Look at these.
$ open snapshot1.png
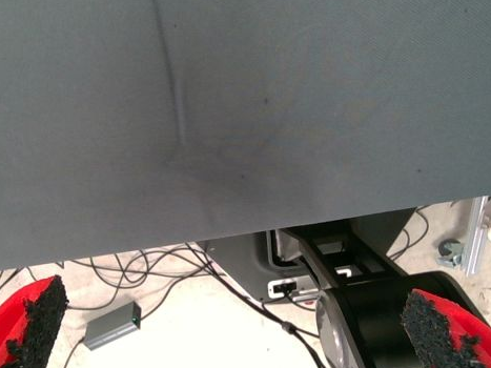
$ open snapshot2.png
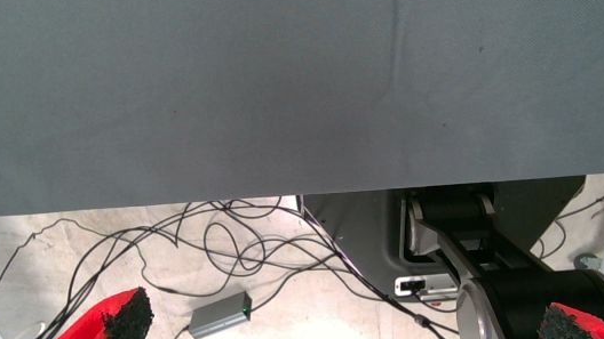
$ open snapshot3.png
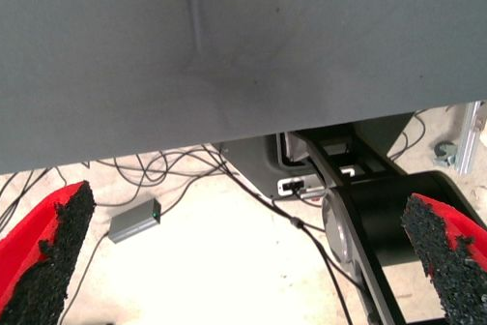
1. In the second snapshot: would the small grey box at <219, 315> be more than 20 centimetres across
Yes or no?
no
